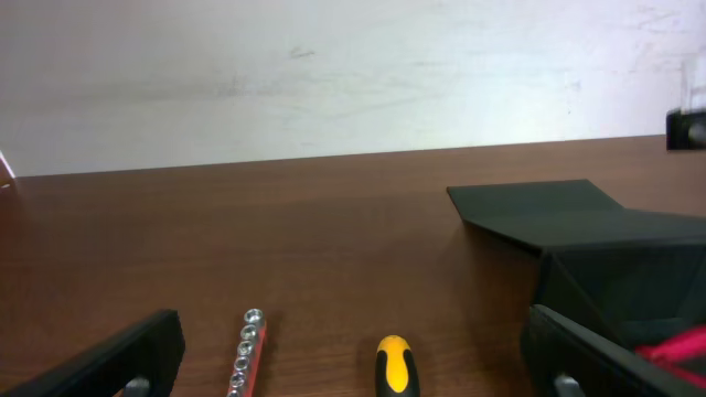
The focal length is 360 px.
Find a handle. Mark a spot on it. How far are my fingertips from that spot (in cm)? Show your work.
Where the fingertips would meet: pixel (350, 326), depth ≈ 9.5 cm
Handle: pixel (395, 369), depth ≈ 23.4 cm
Ahead = object depth - fingertip depth = 23.4 - 9.5 = 13.9 cm
Right of the fingertips ≈ 2.8 cm
Down from the fingertips ≈ 7.8 cm
Total distance = sqrt(ahead^2 + right^2 + down^2) = sqrt(13.9^2 + 2.8^2 + 7.8^2) = 16.2 cm
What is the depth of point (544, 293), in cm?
26.7
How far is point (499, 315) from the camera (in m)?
0.31
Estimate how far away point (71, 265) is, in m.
0.39
